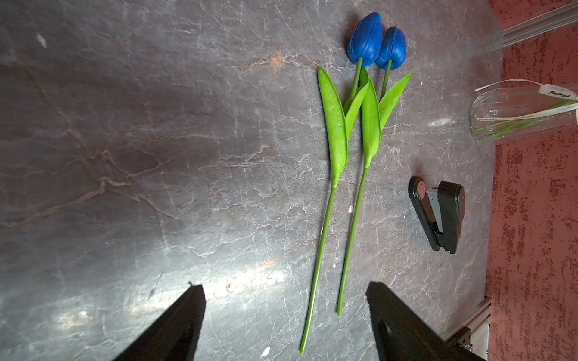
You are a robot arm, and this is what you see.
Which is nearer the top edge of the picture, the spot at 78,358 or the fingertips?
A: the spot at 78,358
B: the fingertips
B
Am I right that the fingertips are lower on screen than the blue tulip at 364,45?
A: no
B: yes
B
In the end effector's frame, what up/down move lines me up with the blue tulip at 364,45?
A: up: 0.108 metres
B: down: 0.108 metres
A
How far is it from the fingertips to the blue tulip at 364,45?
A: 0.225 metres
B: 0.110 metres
A
